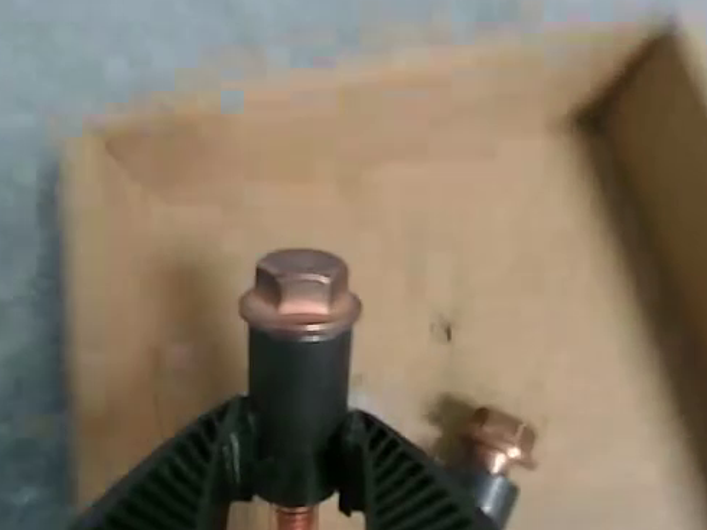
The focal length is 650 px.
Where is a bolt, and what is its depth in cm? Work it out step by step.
Position in the image: (504, 439)
Endpoints: (468, 441), (534, 441)
Size in the image = 534 - 468 = 66 px
True size ≈ 1.6 cm
Distance = focal length * true size / size in the image = 650 * 1.6 / 66 = 15.8 cm
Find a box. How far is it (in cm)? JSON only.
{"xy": [541, 208], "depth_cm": 19.8}
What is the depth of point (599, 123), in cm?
20.2
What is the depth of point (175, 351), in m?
0.187
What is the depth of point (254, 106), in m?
0.171
